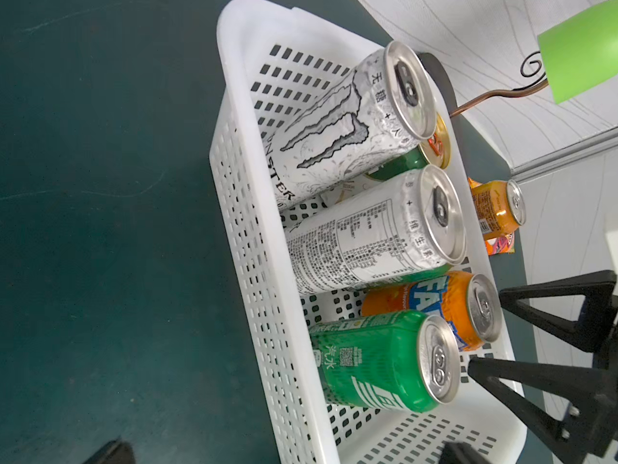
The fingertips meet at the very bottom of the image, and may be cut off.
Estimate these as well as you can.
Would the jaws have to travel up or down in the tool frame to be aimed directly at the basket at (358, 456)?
Move down.

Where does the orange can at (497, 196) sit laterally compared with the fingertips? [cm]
My estimate is 24.3 cm to the right.

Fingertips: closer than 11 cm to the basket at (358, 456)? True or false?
False.

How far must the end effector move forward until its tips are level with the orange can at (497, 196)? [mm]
Looks like 312 mm.

